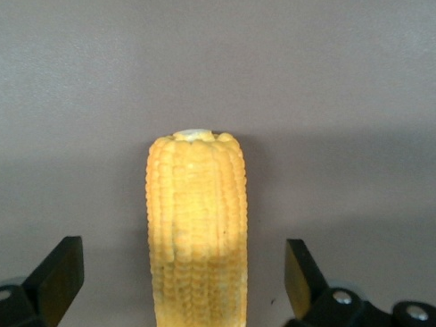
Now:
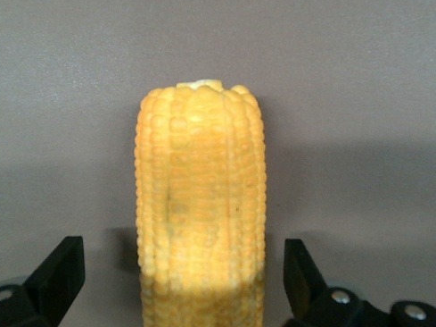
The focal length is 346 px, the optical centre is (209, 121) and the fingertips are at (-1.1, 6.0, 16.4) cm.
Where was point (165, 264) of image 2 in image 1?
[171, 273]
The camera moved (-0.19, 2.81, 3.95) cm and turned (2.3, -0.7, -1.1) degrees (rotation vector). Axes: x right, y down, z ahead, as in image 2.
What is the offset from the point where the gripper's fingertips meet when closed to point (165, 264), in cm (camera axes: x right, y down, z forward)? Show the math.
Same point in image 1: (171, 273)
Lens distortion: small
With the camera's turn undone = (171, 273) rotated by (-2.3, 0.7, 1.1) degrees = (172, 289)
Parallax in y = 289 − 264 = 25 px
Pixels from centre = 289 − 121 = 168 px
Depth = (focal length × move down − pixels from centre × move ahead) / parallax = (346 × 2.81 − 168 × 3.95) / 25 = (972.26 − 663.6) / 25 = 308.66 / 25 = 12.3 cm
Right of the camera = (x − centre x) × depth / focal length = (165 − 209) × 12.3 / 346 = -1.6 cm
Down from the camera = (y − centre y) × depth / focal length = (264 − 121) × 12.3 / 346 = 5.1 cm
Offset = (right, down, depth) − fingertips = (-1.6, 5.1, 12.3) − (-1.1, 6.0, 16.4) = (-0.5, -0.9, -4.1) cm
Between the fingers? maybe
